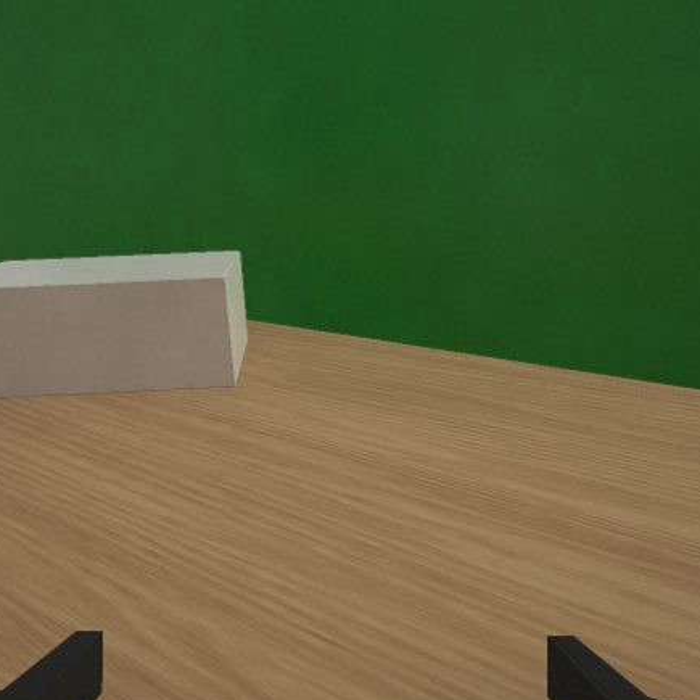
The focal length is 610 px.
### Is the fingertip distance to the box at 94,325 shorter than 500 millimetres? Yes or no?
yes

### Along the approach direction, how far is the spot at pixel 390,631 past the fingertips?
0.039 metres

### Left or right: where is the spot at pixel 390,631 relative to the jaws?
right

